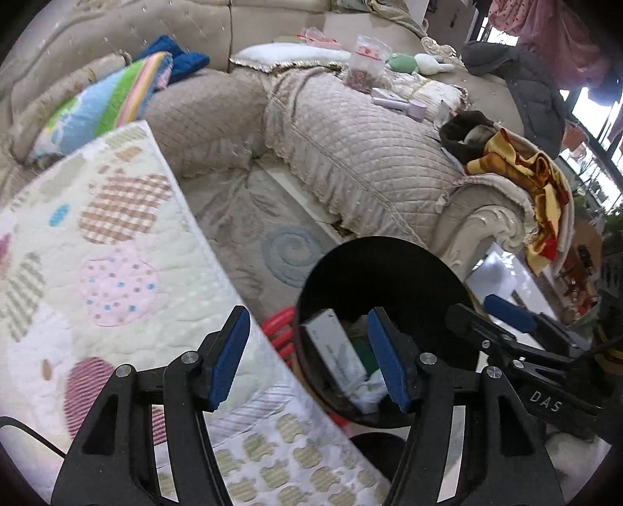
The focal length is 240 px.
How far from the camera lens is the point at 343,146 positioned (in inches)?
27.58

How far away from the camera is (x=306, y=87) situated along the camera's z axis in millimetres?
813

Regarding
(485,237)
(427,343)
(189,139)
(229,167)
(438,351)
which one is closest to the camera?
(438,351)

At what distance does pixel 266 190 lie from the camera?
0.980 metres

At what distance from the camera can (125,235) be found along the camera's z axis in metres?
0.188

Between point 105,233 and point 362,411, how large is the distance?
14.46 inches

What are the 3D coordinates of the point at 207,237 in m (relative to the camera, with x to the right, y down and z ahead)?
(-0.357, -0.062, 0.798)

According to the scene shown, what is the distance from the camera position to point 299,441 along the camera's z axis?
0.405 ft

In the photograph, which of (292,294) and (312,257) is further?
(312,257)

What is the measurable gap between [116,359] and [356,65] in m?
1.175

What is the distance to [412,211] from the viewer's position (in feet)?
1.880

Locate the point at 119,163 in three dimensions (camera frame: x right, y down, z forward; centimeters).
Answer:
(-27.3, -13.2, 24.9)

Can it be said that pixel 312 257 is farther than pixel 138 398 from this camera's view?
Yes

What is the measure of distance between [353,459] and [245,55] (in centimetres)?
163.3

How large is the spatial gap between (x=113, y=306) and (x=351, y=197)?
28.11 inches

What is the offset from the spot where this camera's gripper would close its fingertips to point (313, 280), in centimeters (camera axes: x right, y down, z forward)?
(0.5, -1.1, 9.5)

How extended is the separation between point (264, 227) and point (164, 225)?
0.661m

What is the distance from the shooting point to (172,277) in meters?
0.177

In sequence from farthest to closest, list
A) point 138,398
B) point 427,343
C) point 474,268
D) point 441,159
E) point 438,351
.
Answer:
point 474,268
point 441,159
point 427,343
point 438,351
point 138,398

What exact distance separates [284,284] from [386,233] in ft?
1.134

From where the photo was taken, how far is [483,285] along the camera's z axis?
2.121ft

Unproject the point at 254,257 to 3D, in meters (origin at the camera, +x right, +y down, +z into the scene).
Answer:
(-0.178, 0.009, 0.785)

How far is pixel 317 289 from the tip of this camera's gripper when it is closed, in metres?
0.121

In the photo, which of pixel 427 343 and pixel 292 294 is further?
pixel 292 294

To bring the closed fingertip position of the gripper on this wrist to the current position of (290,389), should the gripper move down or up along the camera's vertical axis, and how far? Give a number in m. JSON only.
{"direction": "down", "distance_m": 0.059}

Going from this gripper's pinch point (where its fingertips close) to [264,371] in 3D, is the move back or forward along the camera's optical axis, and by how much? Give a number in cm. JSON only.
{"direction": "forward", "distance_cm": 2.1}

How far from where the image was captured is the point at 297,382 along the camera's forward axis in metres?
0.155
